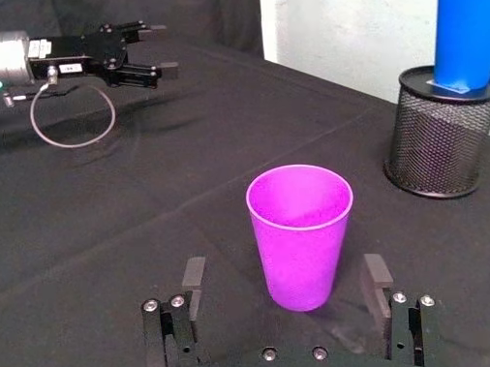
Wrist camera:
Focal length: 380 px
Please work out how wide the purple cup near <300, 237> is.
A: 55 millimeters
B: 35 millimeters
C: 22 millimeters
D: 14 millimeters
A: 55 millimeters
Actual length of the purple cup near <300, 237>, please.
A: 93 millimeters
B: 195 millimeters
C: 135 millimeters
A: 93 millimeters
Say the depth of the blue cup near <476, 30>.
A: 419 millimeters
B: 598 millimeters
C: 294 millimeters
C: 294 millimeters
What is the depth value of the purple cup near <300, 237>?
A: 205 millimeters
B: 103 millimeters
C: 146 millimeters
A: 205 millimeters
